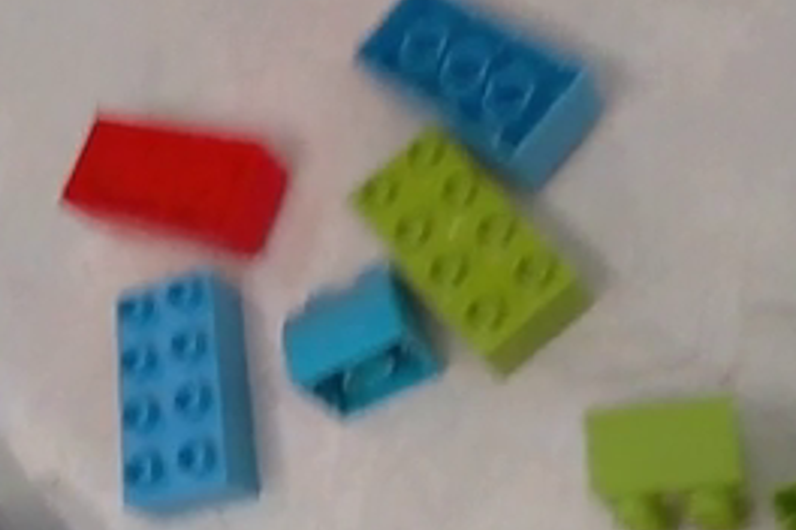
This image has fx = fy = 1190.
If the gripper ignored the item closer to the image's bottom edge, which of the blue brick at (505, 91) or the lime brick at (465, 248) would it pick?

the blue brick

Suppose someone at the camera is told the blue lego at (357, 347) is leftward of the blue brick at (505, 91). Were they told the truth?

yes

If the blue lego at (357, 347) should be pushed away from the blue brick at (505, 91), do the fingers go on its right or left side in the camera image?

right

